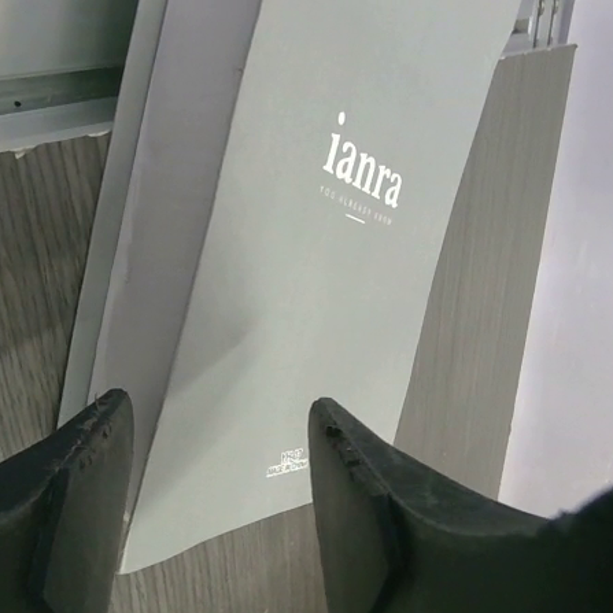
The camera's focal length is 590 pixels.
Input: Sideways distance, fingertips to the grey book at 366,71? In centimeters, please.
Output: 4.4 centimeters right
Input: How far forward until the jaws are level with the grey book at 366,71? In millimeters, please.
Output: 90 millimeters
